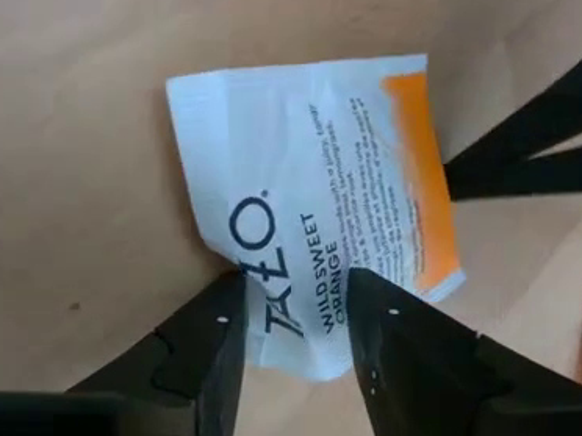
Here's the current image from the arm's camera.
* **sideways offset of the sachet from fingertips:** 7 millimetres to the right
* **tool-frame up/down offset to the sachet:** 20 millimetres up
